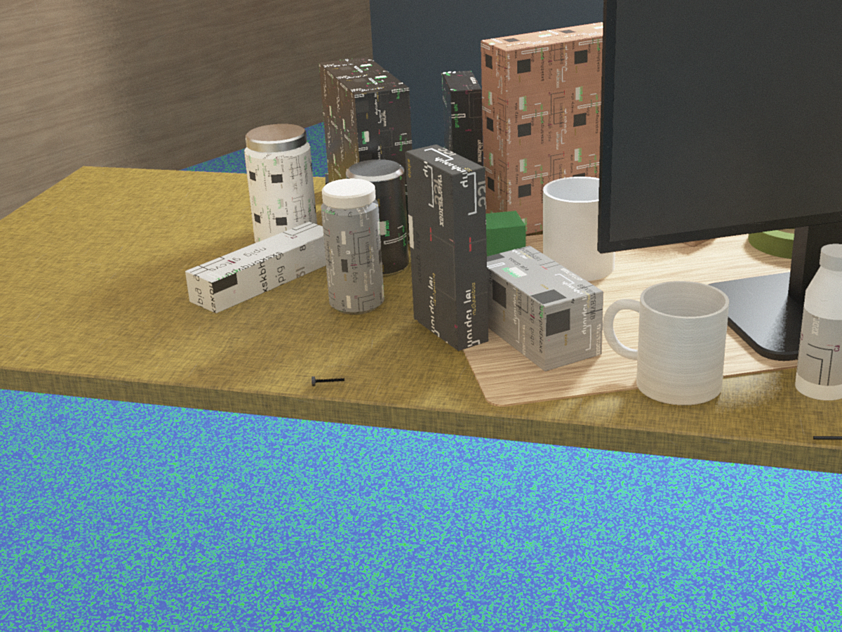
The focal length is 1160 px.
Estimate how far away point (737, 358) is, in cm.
111.7
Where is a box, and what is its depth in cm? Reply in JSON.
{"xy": [543, 308], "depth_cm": 108.2}
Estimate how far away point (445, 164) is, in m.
1.099
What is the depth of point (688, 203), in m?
1.100
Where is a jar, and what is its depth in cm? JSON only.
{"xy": [352, 246], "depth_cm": 120.4}
